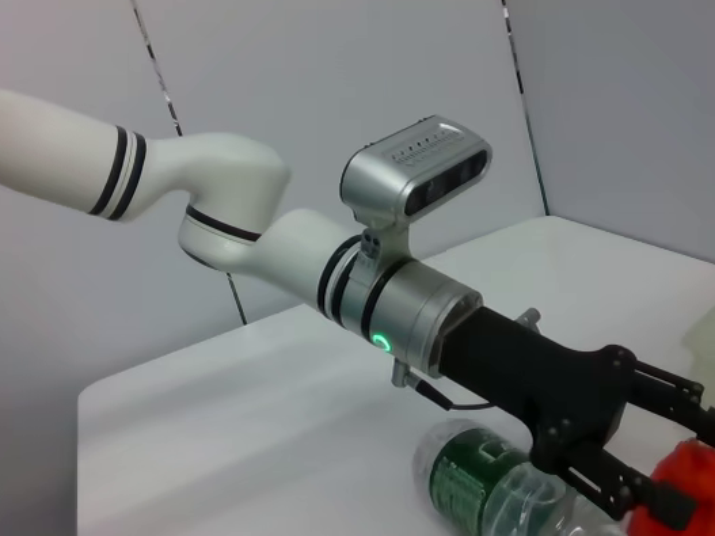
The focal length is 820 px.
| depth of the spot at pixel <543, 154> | 100 cm |
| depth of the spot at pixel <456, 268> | 94 cm |
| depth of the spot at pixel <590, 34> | 82 cm |
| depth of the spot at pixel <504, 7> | 96 cm |
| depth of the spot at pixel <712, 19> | 66 cm |
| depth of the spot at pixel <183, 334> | 94 cm |
